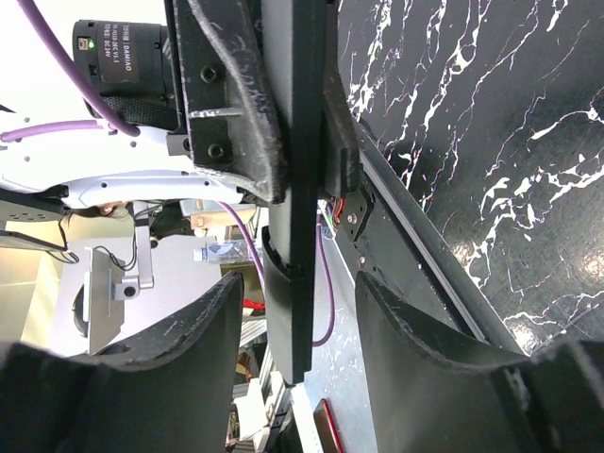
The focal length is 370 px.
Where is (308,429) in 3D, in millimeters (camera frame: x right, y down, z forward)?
(5, 387, 714)

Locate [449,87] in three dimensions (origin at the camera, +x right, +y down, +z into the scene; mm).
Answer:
(126, -126, 322)

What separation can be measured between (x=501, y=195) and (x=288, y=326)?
220 millimetres

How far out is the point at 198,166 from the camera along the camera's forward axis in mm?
148

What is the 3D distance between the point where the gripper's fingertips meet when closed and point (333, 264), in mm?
420

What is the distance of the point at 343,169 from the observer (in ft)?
0.31

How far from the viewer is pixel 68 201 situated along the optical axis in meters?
0.39

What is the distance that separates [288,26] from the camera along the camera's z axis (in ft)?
0.28

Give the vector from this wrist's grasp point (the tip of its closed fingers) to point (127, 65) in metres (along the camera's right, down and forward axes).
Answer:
(-0.099, -0.113, 0.058)

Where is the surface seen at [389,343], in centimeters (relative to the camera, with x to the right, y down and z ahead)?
(2.0, 2.7, 9.0)

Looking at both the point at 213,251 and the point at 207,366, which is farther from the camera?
the point at 213,251

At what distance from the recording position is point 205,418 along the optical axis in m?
0.09

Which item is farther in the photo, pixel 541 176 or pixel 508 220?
pixel 508 220

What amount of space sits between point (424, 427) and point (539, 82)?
0.854 feet

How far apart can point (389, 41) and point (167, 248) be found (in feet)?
8.40

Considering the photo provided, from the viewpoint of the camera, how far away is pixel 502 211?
278mm

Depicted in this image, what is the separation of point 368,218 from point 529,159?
0.739 ft

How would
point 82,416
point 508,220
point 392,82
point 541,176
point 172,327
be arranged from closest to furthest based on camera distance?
1. point 82,416
2. point 172,327
3. point 541,176
4. point 508,220
5. point 392,82

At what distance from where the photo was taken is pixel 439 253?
34.9 centimetres

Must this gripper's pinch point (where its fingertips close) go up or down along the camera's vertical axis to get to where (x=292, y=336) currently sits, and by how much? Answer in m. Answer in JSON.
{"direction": "down", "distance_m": 0.019}

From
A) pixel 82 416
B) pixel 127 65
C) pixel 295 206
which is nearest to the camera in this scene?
pixel 82 416

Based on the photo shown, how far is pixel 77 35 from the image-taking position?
0.20 m

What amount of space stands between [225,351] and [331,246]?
467mm

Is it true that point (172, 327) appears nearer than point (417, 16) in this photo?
Yes

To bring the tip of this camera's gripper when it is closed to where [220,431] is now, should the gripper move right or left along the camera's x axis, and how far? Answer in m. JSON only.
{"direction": "left", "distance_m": 0.022}

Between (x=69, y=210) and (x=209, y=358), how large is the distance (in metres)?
0.42

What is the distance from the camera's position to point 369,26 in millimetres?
440
